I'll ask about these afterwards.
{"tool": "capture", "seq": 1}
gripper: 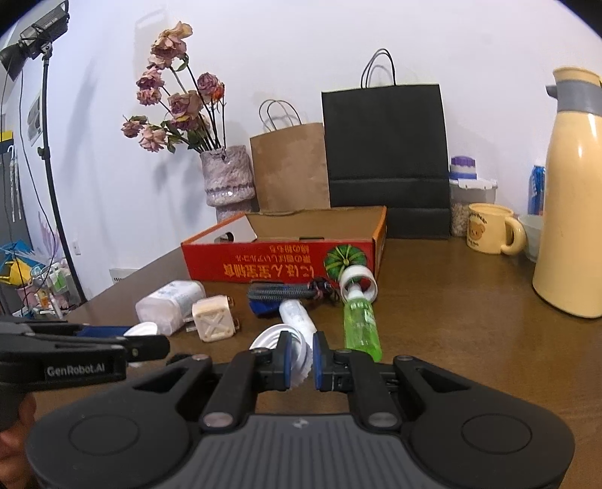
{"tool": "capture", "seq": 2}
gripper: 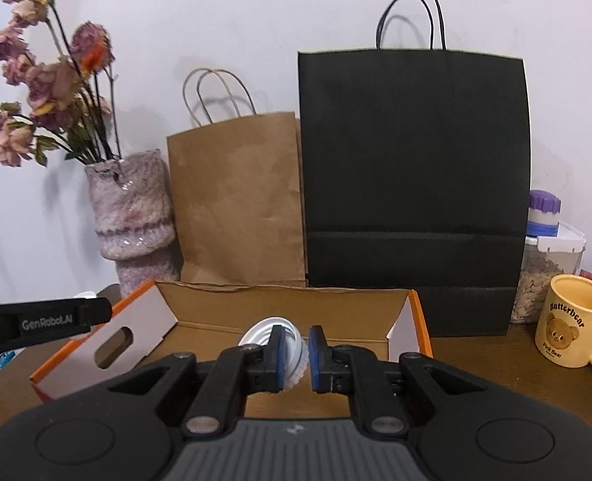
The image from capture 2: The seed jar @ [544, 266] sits 29.2 centimeters from the camera.
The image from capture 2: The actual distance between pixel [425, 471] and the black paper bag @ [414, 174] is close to 29.9 centimeters.
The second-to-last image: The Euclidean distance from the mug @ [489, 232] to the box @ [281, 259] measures 36.9 centimeters.
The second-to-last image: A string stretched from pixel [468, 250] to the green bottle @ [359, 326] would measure 34.5 centimeters.
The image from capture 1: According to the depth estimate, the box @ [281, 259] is 39.7 centimeters from the camera.
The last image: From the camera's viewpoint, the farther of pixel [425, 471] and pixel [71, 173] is pixel [71, 173].
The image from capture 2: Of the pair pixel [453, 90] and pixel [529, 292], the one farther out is pixel [529, 292].
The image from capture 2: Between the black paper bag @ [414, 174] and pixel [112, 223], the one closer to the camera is the black paper bag @ [414, 174].
